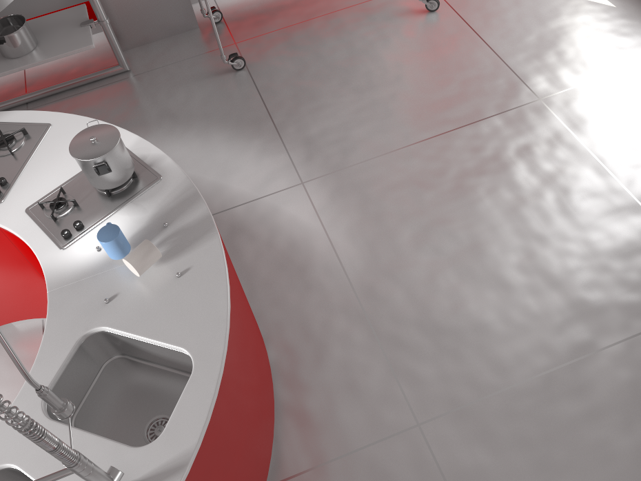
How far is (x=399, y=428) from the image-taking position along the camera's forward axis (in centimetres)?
253

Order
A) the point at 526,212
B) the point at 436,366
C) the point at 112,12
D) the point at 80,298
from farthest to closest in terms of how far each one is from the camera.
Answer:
the point at 112,12
the point at 526,212
the point at 436,366
the point at 80,298

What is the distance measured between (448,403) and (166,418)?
3.96 ft

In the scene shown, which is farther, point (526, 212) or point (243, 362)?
point (526, 212)

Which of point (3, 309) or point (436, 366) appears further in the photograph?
point (3, 309)

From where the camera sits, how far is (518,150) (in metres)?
3.38

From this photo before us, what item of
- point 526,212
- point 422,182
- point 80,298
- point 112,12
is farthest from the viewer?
point 112,12

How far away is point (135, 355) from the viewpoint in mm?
2063

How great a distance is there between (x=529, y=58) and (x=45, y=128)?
2.86 metres

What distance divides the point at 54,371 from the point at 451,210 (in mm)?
2064

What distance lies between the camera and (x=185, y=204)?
2.24 metres

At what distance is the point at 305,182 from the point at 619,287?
1678 millimetres

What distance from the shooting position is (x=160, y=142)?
3801 mm

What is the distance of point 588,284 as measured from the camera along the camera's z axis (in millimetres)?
2822

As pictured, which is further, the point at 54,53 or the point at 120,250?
the point at 54,53

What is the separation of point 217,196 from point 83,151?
1313 mm

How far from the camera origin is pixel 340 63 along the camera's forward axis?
405 cm

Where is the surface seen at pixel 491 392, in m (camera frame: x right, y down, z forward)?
(0.72, 0.64, 2.57)

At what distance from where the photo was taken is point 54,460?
1711mm

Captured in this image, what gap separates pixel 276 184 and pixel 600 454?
2.06 m

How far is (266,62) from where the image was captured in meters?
4.16

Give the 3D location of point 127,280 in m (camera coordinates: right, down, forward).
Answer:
(-0.65, 0.14, 2.06)

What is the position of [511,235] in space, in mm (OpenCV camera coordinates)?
(949, -26, 3044)
